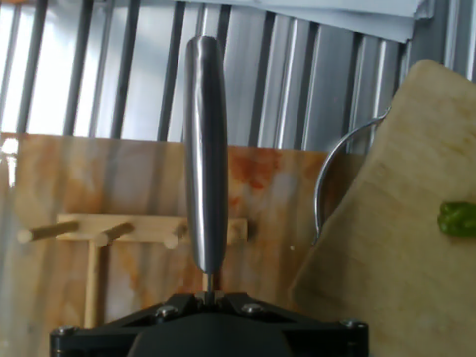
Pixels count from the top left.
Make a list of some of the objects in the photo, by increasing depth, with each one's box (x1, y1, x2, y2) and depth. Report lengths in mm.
wooden peg rack: [18, 214, 248, 328]; 374 mm
white paper sheet: [261, 7, 414, 43]; 395 mm

